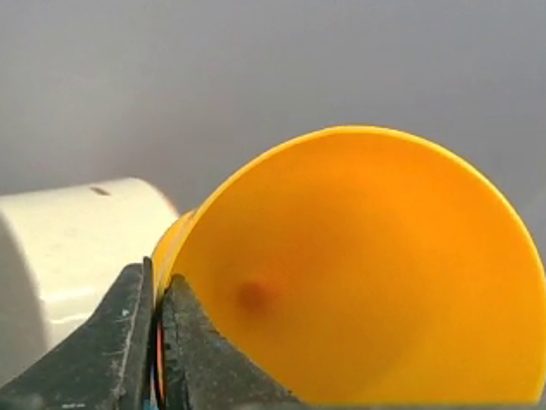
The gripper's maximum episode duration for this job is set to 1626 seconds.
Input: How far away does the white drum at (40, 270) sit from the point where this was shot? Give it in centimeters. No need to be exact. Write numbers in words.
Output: Fifty-three centimetres
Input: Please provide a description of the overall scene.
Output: A dark gripper pinches the rim of a yellow-orange, cup-like object whose open interior faces the camera. A white, cylindrical object is partly visible at the left. The background is plain and grey.
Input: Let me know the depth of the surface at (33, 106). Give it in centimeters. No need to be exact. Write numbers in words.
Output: Sixty-seven centimetres
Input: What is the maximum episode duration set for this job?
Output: 1626 seconds
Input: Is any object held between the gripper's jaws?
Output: Yes, there is.
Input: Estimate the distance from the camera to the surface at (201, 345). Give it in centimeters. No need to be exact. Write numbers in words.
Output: Ten centimetres
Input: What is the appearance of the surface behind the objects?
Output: A plain grey surface.
